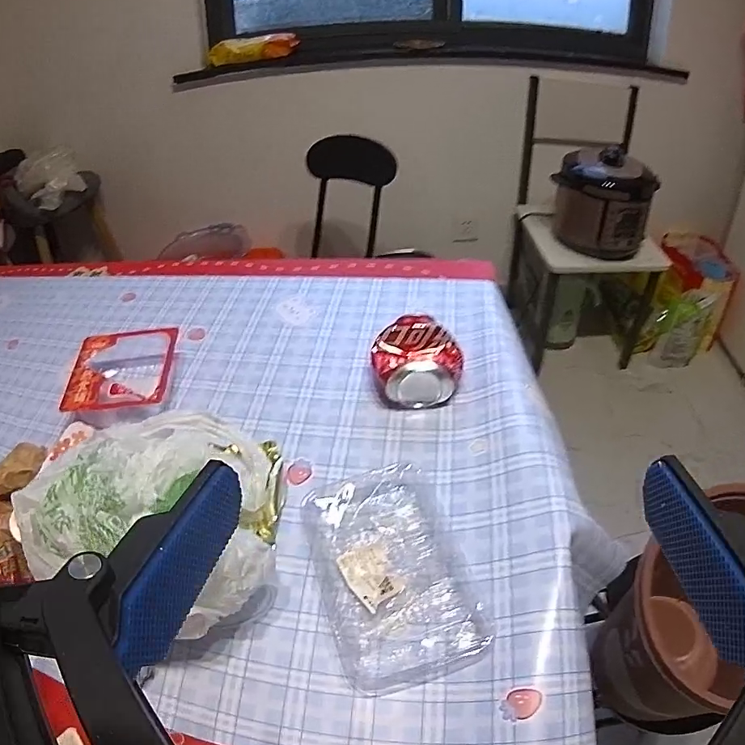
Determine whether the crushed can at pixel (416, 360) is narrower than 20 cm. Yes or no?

Yes

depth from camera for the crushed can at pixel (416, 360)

Approximately 52.4 cm

